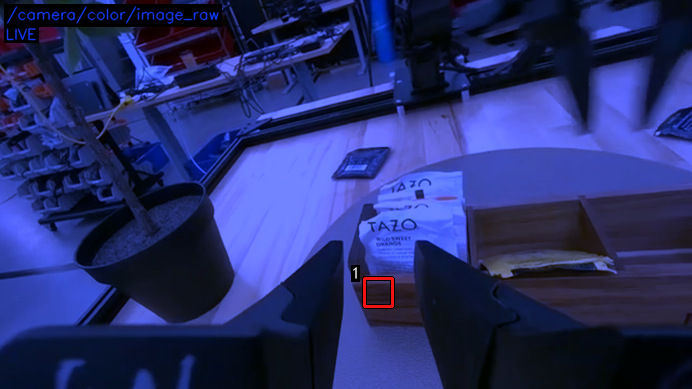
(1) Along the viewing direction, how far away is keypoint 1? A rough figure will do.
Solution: 24 cm.
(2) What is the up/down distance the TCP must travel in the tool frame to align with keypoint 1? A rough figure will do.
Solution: 9 cm down in the wrist view.
